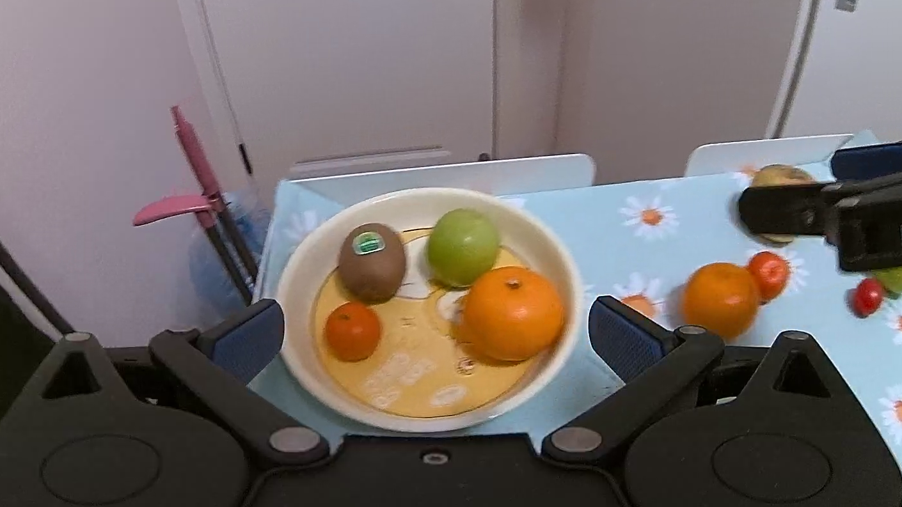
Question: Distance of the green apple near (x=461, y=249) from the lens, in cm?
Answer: It's 31.6 centimetres away.

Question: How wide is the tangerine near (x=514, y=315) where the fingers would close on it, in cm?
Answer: Probably around 6.2 centimetres.

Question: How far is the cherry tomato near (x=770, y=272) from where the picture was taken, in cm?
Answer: The camera is 29.8 centimetres from the cherry tomato near (x=770, y=272).

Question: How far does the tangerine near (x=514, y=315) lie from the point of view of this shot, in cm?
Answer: Roughly 26.6 centimetres from the viewpoint.

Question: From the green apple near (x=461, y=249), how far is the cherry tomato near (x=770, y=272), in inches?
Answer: It's about 9.5 inches.

